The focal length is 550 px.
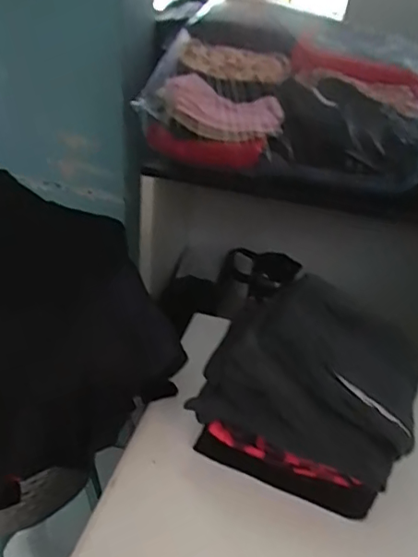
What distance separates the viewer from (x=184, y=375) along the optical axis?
73.2 centimetres

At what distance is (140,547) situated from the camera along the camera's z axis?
0.61 meters

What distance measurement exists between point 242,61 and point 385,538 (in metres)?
0.60

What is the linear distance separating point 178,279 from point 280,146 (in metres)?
0.45

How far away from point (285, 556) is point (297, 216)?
0.56 metres

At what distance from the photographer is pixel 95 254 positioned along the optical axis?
83.4 cm

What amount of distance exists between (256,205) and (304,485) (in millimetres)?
491

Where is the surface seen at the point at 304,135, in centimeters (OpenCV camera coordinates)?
(12.8, -19.3, 74.3)

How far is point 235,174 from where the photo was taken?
33.21 inches

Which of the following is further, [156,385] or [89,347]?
[89,347]

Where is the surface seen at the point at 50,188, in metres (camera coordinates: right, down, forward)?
(-0.299, -0.169, 1.041)

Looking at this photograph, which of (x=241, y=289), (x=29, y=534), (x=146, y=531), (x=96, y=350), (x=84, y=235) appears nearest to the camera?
(x=146, y=531)

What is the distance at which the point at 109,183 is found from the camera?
103.9 centimetres

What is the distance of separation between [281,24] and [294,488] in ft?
1.96

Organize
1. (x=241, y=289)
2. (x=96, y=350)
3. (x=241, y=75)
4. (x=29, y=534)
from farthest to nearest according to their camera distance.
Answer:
(x=29, y=534) > (x=241, y=289) > (x=96, y=350) > (x=241, y=75)

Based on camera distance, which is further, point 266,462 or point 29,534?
point 29,534

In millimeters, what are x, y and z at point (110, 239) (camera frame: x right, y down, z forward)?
(-145, -57, 808)

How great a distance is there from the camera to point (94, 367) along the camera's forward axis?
36.70 inches

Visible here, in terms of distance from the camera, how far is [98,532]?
59.6cm

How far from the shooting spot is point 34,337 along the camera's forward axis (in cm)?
88.0

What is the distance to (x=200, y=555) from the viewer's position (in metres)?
0.61

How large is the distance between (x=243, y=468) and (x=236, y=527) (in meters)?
0.07

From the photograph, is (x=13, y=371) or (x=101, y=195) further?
(x=101, y=195)
